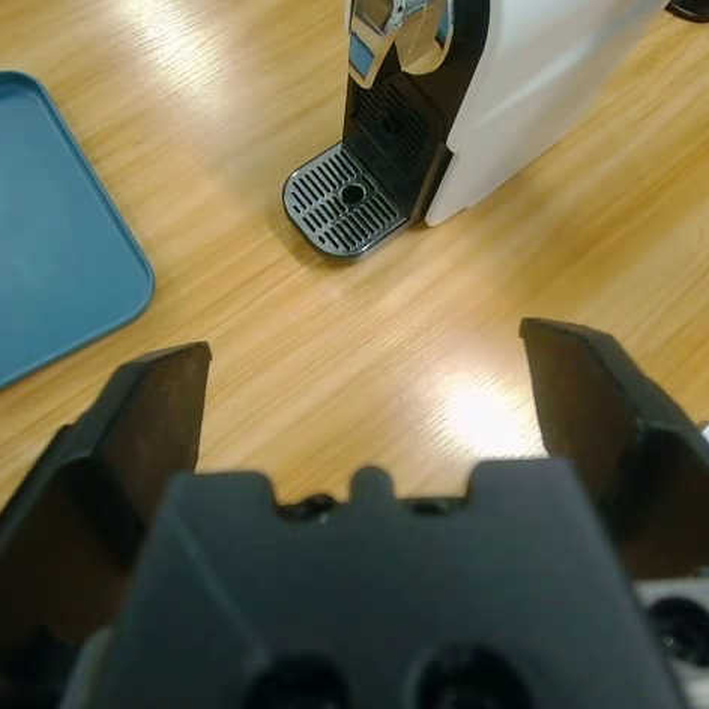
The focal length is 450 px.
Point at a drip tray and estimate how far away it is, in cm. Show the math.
Position in the image: (337, 202)
Endpoints: (304, 165), (373, 247)
Span in pixels = √((373 - 304)² + (247 - 165)²) = 107 px
Real span ≈ 8.5 cm
Depth = focal length · real span / span in pixels = 450 · 8.5 / 107 = 35.7 cm
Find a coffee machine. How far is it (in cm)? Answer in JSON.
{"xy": [470, 78], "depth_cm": 22.0}
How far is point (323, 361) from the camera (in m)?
0.344
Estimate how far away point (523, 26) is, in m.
0.200
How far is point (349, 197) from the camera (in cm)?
35.0
